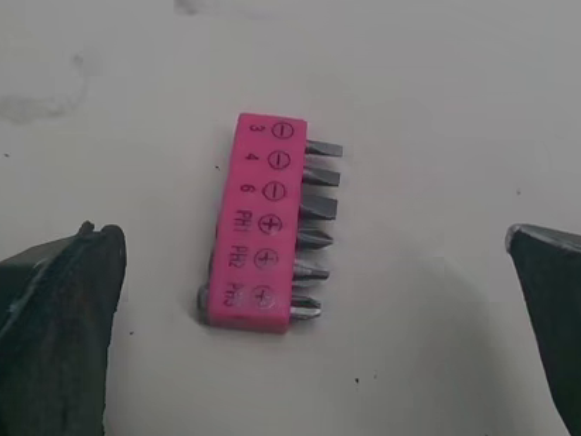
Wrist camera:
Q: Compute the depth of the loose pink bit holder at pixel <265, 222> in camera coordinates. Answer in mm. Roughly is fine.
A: The depth is 120 millimetres.
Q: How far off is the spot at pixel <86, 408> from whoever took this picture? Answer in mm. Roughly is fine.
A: I'd say 74 millimetres.
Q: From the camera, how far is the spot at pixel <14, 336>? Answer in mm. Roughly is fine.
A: I'd estimate 58 millimetres.
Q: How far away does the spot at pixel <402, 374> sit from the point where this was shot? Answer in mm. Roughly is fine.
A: The spot at pixel <402, 374> sits about 114 millimetres away.
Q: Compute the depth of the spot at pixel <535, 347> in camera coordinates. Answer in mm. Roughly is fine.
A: Depth: 116 millimetres.
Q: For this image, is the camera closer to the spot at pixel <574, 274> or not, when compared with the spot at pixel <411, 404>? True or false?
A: true
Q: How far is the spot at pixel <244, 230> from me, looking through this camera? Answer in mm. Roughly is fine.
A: About 118 millimetres from the camera.
